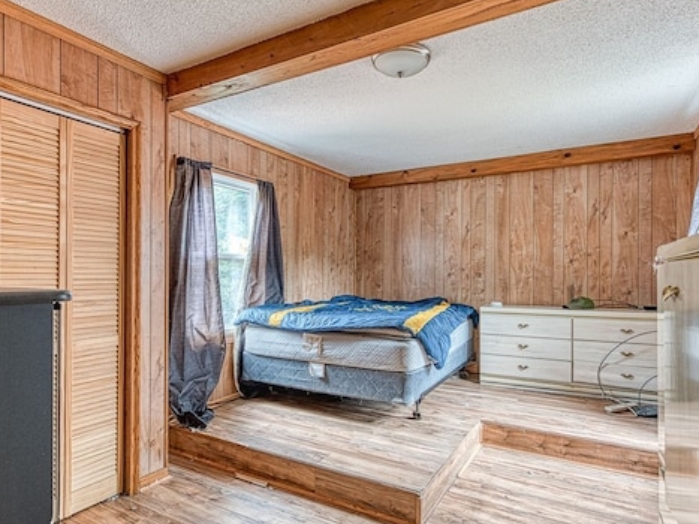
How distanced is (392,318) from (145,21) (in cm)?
209

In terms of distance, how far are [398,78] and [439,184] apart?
7.29 ft

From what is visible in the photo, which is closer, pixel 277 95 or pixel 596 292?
pixel 277 95

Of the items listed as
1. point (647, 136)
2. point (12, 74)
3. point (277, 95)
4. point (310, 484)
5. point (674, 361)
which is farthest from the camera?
point (647, 136)

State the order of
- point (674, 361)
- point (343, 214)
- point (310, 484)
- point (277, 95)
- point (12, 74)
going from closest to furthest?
point (674, 361) < point (12, 74) < point (310, 484) < point (277, 95) < point (343, 214)

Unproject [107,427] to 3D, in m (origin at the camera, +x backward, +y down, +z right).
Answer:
(-2.27, 0.86, -1.24)

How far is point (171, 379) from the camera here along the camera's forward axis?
115 inches

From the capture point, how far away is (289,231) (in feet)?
13.8

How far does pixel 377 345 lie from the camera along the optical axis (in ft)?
9.18

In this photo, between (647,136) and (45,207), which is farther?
(647,136)

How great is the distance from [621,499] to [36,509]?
8.31 ft

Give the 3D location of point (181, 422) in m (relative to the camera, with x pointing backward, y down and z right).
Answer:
(-2.89, 1.08, -1.11)

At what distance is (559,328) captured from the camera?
341 cm

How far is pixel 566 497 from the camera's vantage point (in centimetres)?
213

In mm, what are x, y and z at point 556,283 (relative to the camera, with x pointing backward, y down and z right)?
(-3916, 210, 2006)

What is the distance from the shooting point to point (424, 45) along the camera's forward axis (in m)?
2.09

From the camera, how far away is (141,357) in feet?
7.78

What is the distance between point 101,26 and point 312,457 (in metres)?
2.35

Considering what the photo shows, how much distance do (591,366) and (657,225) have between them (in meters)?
1.41

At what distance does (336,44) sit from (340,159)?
2.49m

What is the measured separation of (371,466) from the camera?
2.22 m

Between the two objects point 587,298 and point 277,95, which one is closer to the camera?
point 277,95

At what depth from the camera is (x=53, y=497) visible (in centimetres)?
87
